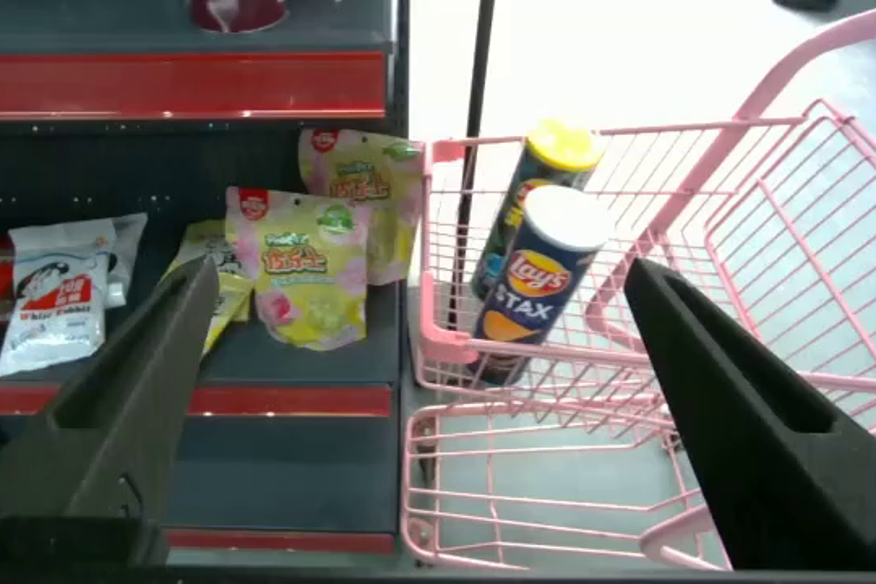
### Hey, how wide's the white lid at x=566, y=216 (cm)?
6.8

